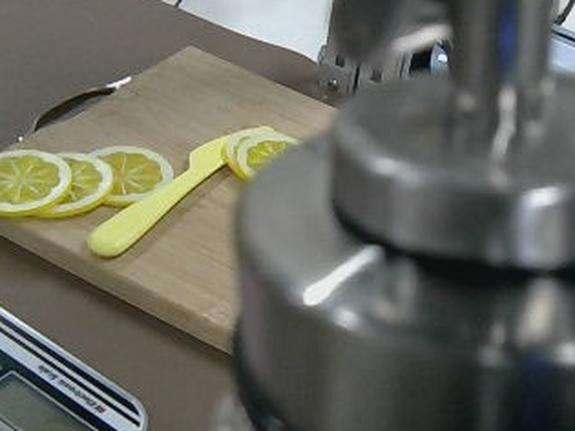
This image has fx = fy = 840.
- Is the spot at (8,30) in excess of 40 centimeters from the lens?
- Yes
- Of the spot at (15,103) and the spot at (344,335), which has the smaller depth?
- Between the spot at (15,103) and the spot at (344,335), the one closer to the camera is the spot at (344,335).
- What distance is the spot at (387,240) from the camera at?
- Relative to the camera, the spot at (387,240) sits at a depth of 23.1 centimeters.
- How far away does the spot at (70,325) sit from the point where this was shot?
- The distance from the camera to the spot at (70,325) is 45.9 centimeters.
